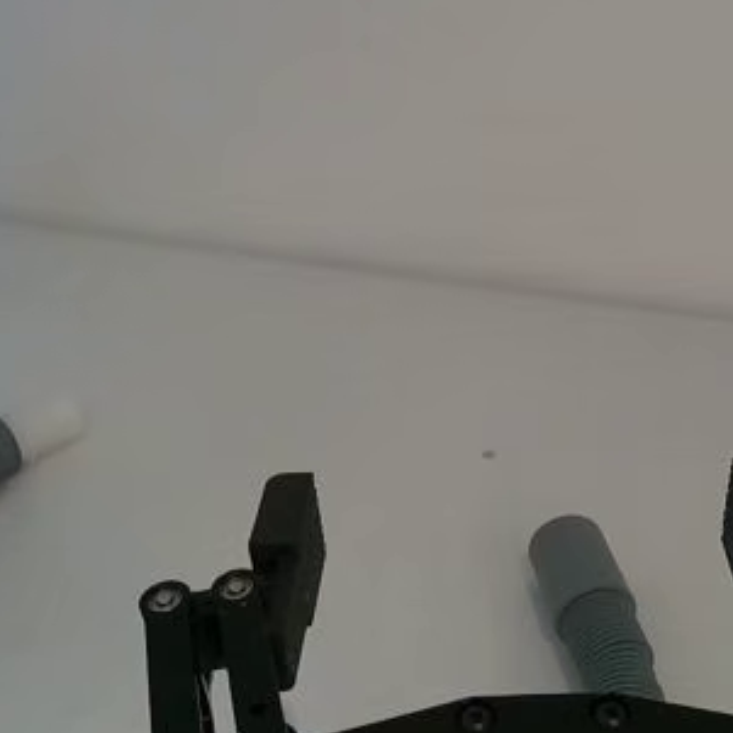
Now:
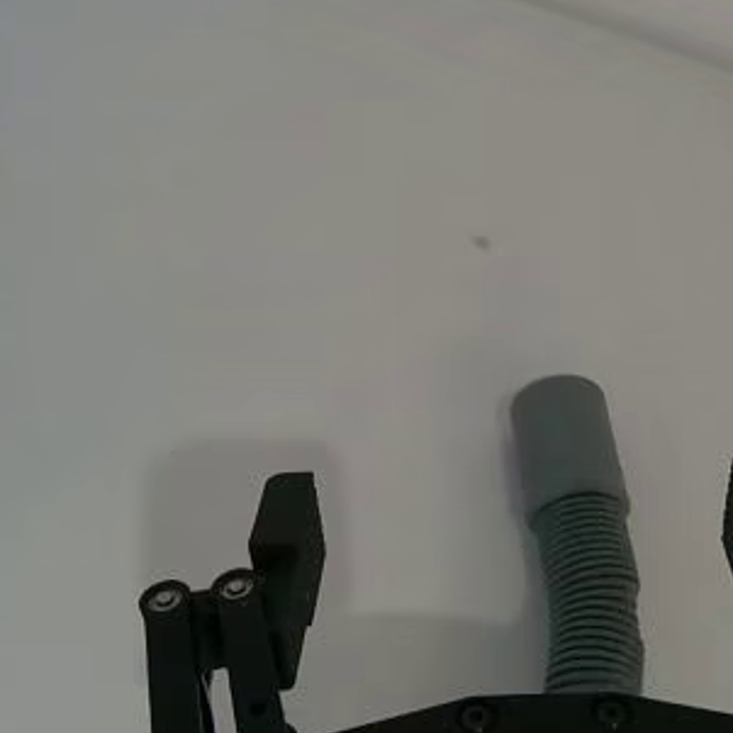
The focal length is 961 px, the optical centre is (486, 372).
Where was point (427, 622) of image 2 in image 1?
hidden
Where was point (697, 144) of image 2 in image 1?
[640, 366]
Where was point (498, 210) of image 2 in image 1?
[492, 431]
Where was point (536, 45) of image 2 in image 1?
[502, 318]
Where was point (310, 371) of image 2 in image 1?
[364, 559]
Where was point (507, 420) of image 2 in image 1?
[529, 565]
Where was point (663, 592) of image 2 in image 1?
[676, 670]
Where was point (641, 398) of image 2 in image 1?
[631, 540]
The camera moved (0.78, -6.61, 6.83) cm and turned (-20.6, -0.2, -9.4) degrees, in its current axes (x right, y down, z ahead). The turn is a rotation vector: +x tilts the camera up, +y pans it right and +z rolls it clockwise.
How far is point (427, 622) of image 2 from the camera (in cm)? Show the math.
In image 1: hidden, so can't triangulate
Estimated depth ≈ 23.6 cm
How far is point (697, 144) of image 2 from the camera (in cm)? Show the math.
In image 1: (640, 366)
Lens distortion: small
With the camera's turn undone = (640, 366) rotated by (20.6, 0.2, 9.4) degrees = (682, 34)
Parallax in y = 34 − 144 = -110 px
Pixels from centre = 34 − 372 = -338 px
Depth = (focal length × move down − pixels from centre × move ahead) / parallax = (961 × (-6.61) − (-338) × 6.83) / (-110) = (-6352.21 − (-2308.54)) / (-110) = -4043.67 / (-110) = 36.8 cm
